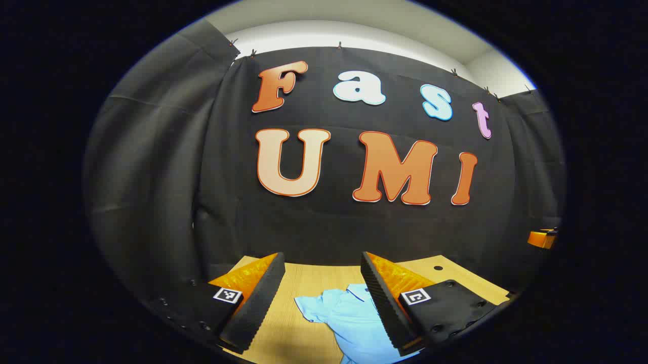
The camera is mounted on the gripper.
> Between the surface at column 390, row 298 and the surface at column 438, row 224, what's the distance, in inches?
Approximately 30.9 inches.
> which of the surface at column 390, row 298 and the surface at column 438, row 224 does the camera see from farther away
The surface at column 438, row 224.
> How far away does the surface at column 205, row 210 sit from the point where this was shot, in inches?
Approximately 22.6 inches.
> How far into the scene is the surface at column 392, row 138, counting from the camera, in inches?
Approximately 24.7 inches.
> Looking at this photo, what's the depth of the surface at column 214, row 257, in inches?
Approximately 22.6 inches.
